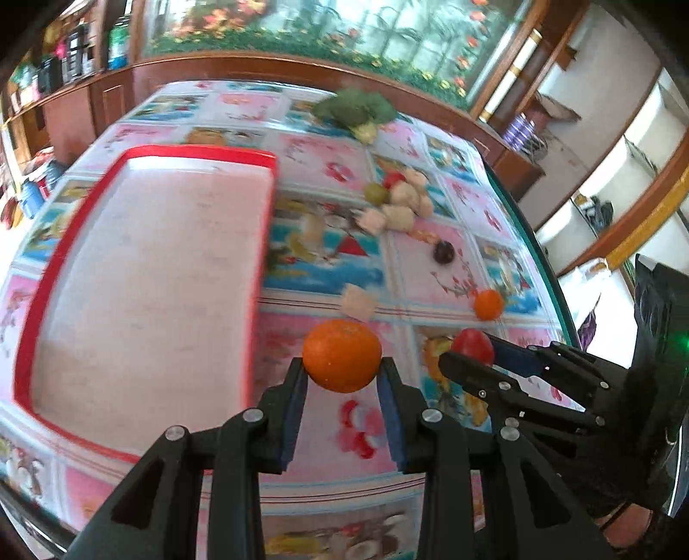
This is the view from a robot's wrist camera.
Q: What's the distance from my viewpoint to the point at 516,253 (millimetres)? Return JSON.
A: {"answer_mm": 376}
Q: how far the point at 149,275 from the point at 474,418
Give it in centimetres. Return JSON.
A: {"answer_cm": 30.8}
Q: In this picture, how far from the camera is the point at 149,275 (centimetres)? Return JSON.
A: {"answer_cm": 17.4}
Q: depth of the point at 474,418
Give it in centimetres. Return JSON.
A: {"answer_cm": 20.1}
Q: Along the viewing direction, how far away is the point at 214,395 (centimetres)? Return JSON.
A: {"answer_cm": 15.2}
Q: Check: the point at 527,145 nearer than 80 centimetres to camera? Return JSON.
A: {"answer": false}
